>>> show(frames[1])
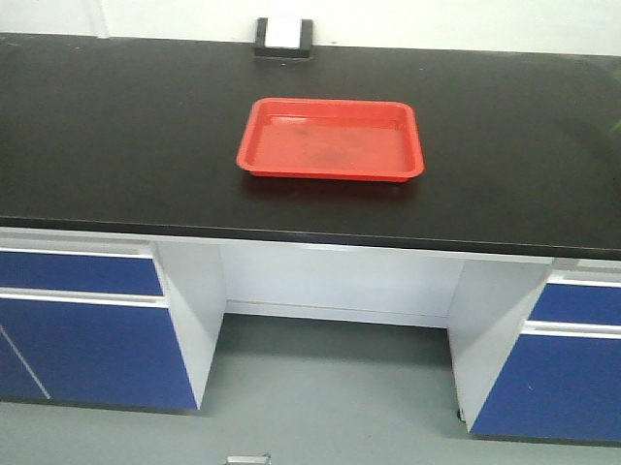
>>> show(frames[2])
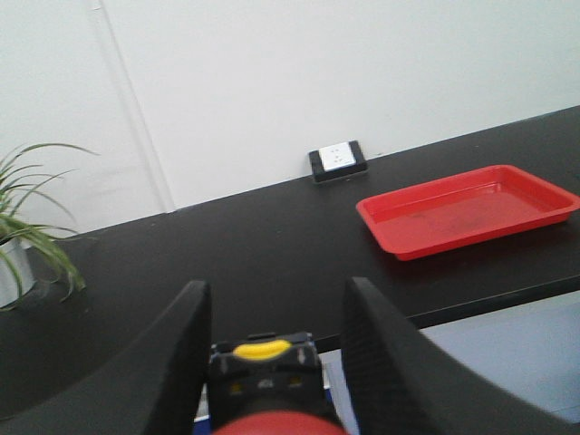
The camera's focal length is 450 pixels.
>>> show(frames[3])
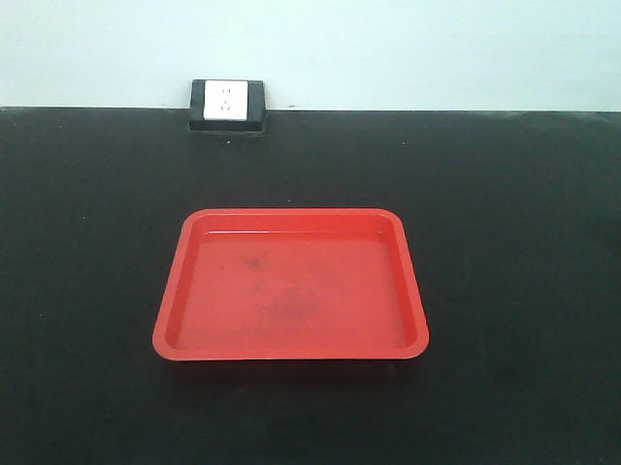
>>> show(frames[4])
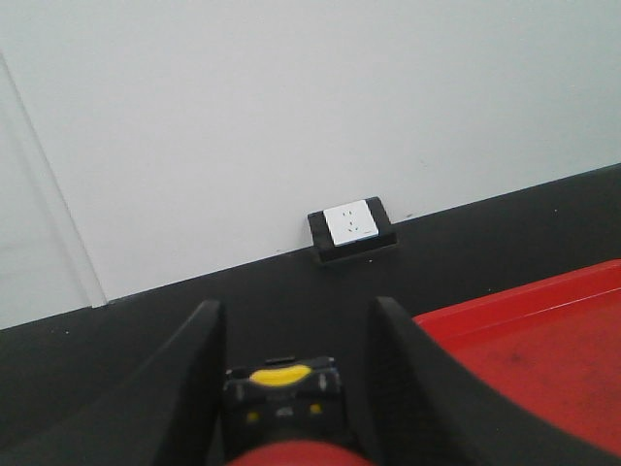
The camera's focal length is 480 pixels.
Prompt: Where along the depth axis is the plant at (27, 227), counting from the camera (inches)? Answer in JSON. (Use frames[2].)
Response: {"result_in": 39}

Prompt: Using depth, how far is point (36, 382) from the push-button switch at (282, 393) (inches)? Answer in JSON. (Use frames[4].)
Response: {"result_in": 30}

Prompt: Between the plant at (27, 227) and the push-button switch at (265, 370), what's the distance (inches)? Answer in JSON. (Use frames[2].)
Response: {"result_in": 41}

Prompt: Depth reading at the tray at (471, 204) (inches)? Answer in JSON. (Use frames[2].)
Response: {"result_in": 35}

